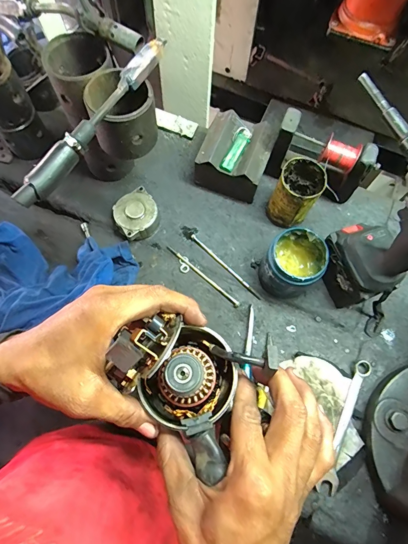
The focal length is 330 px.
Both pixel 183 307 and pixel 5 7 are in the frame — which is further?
pixel 5 7

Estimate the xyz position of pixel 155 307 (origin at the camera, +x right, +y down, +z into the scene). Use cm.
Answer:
(-3.7, 2.7, 25.2)

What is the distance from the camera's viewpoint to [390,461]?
0.473m

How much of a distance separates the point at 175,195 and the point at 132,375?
0.457 metres

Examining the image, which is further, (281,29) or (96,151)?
(281,29)

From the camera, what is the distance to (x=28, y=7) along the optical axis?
483 mm

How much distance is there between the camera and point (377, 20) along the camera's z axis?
0.585 metres

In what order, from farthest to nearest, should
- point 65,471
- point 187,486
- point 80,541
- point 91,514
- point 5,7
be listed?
point 5,7
point 65,471
point 91,514
point 80,541
point 187,486

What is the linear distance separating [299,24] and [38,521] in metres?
2.534

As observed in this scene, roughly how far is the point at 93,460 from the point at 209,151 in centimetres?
49.7

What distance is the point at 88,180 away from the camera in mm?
651

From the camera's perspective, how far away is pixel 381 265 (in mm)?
465

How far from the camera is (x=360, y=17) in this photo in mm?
594

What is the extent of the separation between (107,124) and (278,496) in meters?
0.433

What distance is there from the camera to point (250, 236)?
0.621 metres

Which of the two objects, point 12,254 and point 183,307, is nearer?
point 183,307

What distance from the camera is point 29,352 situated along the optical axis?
0.791 feet

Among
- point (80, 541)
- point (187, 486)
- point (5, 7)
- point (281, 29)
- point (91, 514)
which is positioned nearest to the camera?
point (187, 486)

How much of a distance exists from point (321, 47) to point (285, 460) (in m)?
2.454

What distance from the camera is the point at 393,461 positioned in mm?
474

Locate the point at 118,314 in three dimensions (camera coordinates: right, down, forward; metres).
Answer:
(-0.063, 0.031, 0.240)

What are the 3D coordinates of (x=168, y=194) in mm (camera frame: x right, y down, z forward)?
(-70, -153, 643)

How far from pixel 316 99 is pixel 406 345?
95.7 centimetres
